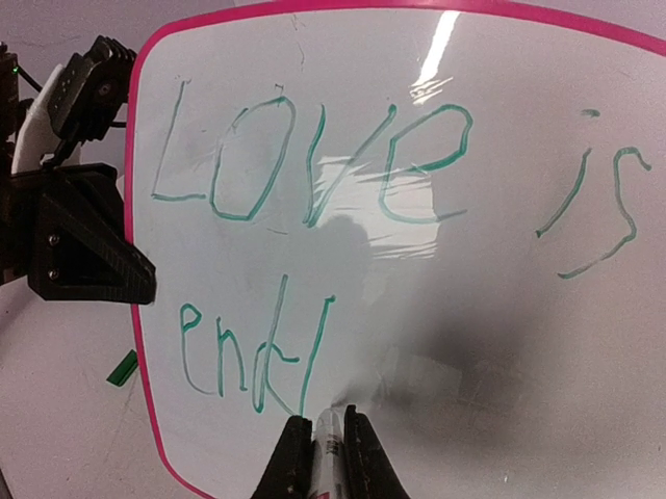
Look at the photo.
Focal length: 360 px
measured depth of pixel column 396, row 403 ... 5.0 inches
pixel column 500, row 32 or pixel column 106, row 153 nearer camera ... pixel column 500, row 32
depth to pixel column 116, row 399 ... 11.0 inches
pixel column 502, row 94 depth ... 3.6 inches
